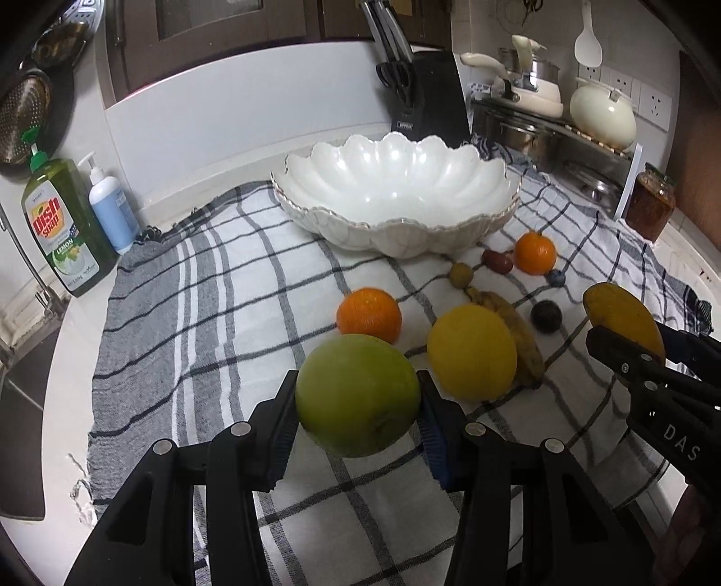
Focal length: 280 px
> the white scalloped bowl located at (401, 198) vs the lemon located at (472, 349), which is further away
white scalloped bowl
> Determine the physical width of the green apple located at (356, 387). Answer in inches.
1.7
> Please tell me the depth of the green apple located at (356, 387) as seen from the camera. Answer in inches.
3.4
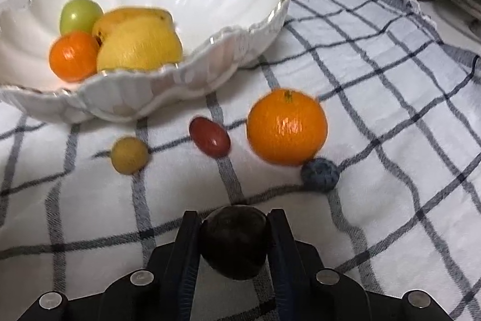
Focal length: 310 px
> the orange located at (288, 126) vs the white scalloped bowl located at (227, 5), which is further away
white scalloped bowl
> Determine the physical width of the orange located at (288, 126). Answer in inches.
1.8
> Please tell me the depth of the cloth located at (466, 197) as seen from the camera. Answer in inches.
6.3
